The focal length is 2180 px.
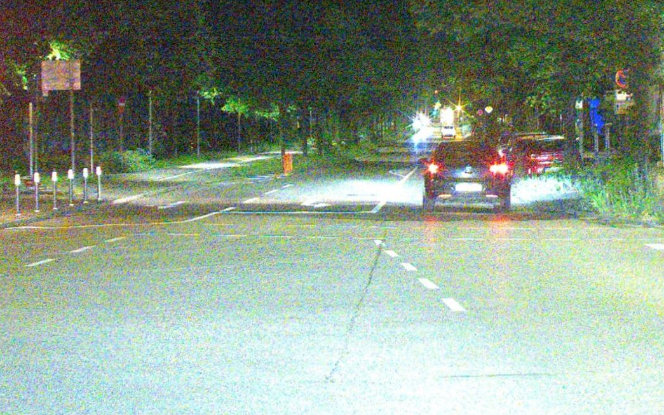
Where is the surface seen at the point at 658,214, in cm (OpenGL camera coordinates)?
(572, -12, -3805)

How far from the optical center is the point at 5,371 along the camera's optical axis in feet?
45.4

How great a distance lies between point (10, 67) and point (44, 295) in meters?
41.9

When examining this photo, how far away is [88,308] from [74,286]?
2.43m

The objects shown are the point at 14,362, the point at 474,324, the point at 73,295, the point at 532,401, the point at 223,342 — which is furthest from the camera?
the point at 73,295

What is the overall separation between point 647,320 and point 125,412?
23.9ft

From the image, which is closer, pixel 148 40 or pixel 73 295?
pixel 73 295

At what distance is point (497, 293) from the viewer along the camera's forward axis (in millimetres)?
21278

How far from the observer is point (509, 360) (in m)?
14.6

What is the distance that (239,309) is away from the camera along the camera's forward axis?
1897cm

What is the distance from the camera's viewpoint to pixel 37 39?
59165mm

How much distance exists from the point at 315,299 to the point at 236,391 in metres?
7.24

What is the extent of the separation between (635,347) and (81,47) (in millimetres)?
46972

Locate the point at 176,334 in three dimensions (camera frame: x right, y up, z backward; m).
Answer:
(-1.16, -0.94, -16.38)

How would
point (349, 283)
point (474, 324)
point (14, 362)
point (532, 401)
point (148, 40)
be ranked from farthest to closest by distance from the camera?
1. point (148, 40)
2. point (349, 283)
3. point (474, 324)
4. point (14, 362)
5. point (532, 401)

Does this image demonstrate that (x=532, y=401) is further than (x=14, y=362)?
No

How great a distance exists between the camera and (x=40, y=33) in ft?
195

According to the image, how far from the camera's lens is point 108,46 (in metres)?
60.2

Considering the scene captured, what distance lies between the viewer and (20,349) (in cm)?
1538

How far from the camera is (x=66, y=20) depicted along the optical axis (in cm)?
5949

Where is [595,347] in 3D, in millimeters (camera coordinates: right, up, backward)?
(1908, -1005, -15748)

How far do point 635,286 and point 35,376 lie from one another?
33.1 feet

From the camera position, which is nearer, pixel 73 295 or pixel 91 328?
pixel 91 328
